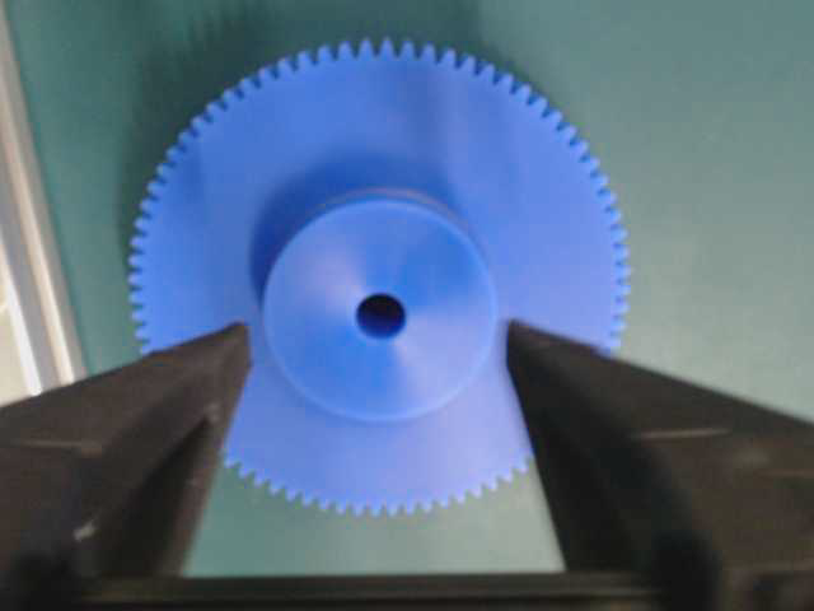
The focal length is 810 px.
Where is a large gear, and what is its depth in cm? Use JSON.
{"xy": [383, 383], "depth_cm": 20.4}
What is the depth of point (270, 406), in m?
0.215
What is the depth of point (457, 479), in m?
0.225
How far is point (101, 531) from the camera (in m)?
0.112
